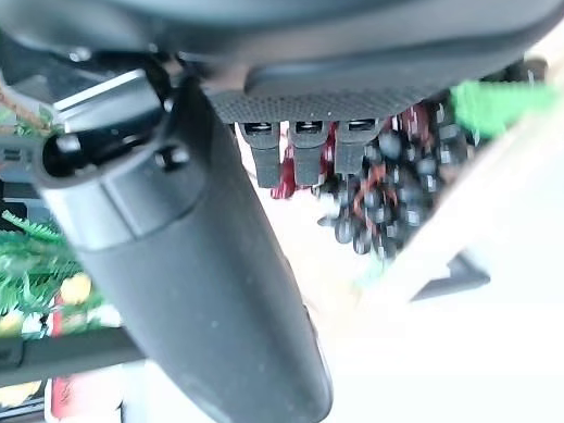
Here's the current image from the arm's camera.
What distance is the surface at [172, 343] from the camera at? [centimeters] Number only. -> 6.9
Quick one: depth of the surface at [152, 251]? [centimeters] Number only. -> 5.6
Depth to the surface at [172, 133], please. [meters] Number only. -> 0.051
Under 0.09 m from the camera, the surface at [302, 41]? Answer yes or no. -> Yes
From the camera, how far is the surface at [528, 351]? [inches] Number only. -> 20.1
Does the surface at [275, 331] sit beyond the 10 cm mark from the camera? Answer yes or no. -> No
